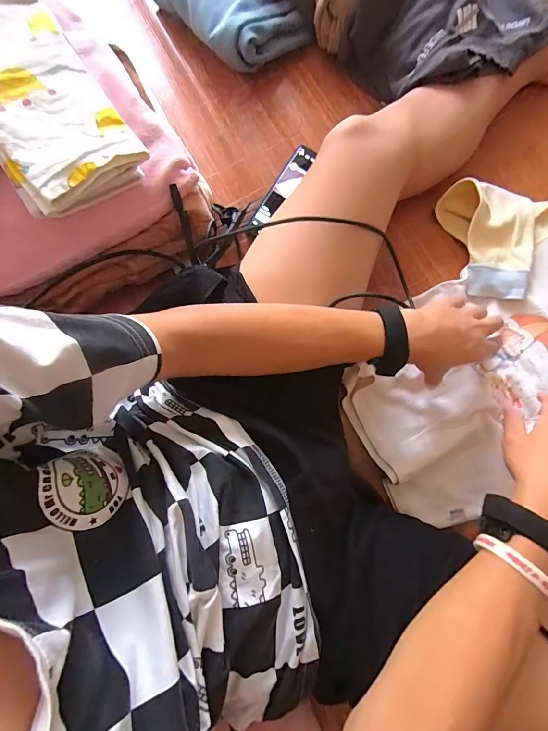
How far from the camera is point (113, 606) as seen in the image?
26.5 centimetres

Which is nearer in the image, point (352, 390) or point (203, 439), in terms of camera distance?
point (203, 439)

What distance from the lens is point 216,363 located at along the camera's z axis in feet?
1.115

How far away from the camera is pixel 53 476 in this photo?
10.04 inches

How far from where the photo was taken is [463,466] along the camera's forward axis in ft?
1.591

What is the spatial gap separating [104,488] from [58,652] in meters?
0.120

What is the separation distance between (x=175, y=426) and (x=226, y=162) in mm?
467

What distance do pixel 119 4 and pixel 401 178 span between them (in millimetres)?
645

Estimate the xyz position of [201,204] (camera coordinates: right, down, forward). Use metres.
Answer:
(-0.099, -0.214, 0.479)

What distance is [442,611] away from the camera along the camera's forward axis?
0.320 meters

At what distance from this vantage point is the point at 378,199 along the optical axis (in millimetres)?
455

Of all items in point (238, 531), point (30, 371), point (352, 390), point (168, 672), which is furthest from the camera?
point (352, 390)

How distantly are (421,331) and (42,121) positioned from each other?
45.3 cm

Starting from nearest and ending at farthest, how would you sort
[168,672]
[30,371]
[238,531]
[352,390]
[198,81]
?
[30,371] → [168,672] → [238,531] → [352,390] → [198,81]

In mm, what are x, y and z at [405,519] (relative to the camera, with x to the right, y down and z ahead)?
(154, 183, 434)

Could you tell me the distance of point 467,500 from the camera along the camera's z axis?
1.562 feet

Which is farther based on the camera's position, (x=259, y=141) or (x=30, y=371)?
(x=259, y=141)

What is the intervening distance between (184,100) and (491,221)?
1.732 feet

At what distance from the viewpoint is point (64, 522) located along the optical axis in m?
0.260

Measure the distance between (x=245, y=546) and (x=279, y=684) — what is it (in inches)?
5.51

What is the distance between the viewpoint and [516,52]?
535 mm

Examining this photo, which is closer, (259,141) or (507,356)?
(507,356)

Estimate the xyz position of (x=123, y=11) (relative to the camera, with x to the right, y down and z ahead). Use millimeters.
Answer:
(-276, -641, 642)
